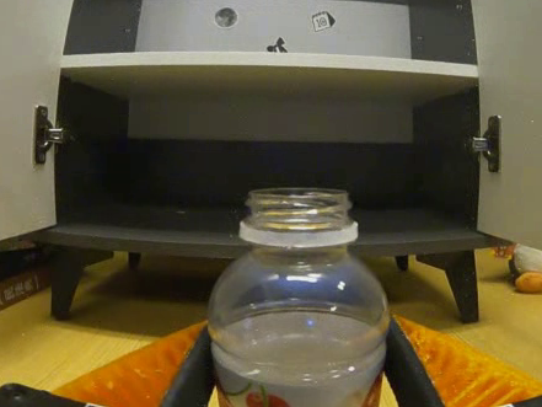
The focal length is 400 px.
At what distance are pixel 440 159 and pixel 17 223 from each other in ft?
1.61

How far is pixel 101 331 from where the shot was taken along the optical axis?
39.9 cm

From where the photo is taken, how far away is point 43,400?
0.08m

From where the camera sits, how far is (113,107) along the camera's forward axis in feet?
1.71

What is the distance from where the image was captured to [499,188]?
0.33 m

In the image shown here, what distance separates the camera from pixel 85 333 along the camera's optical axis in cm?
38.6

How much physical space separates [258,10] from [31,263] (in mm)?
564

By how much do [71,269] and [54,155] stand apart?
0.14 m

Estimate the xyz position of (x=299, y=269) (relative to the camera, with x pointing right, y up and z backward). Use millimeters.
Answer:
(8, -23, -116)

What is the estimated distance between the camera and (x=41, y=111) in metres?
0.31

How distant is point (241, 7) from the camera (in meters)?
0.57

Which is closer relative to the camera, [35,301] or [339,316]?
[339,316]

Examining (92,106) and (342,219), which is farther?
(92,106)

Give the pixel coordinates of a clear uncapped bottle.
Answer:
[298,365]

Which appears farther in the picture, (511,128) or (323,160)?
(323,160)

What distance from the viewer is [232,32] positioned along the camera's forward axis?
0.58m

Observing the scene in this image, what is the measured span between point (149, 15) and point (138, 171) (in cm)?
30.1

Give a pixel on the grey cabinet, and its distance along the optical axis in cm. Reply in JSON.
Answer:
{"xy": [271, 70], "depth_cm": 36.5}

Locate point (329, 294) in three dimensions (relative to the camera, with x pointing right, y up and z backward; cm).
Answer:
(1.7, -3.1, -11.3)
